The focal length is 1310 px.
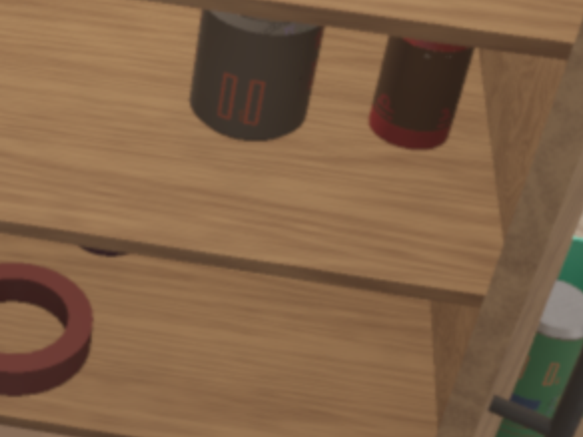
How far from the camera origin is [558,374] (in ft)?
2.75

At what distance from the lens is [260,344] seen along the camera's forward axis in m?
0.94

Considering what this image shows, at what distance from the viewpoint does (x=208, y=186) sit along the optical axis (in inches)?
31.57

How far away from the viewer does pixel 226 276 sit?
99.4cm

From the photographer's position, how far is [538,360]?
83.1 cm

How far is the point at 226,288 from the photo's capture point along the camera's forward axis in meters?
0.98

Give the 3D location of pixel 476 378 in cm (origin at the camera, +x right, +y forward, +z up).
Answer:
(7.2, 52.9, -6.3)

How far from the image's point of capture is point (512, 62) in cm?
86.1

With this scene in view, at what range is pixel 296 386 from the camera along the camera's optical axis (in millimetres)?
916

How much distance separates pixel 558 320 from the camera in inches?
32.43
